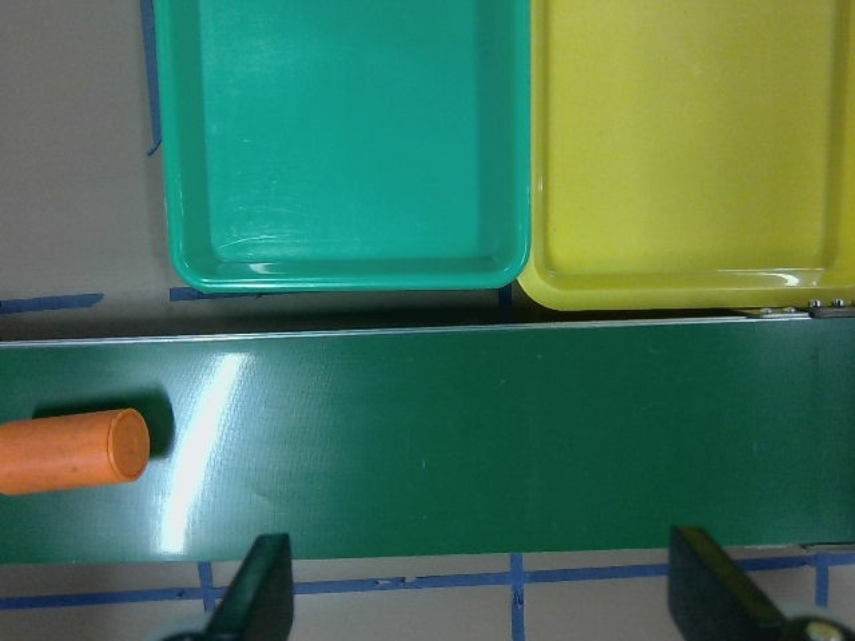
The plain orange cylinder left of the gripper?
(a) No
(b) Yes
b
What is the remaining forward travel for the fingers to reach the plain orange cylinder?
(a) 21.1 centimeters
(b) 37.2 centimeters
a
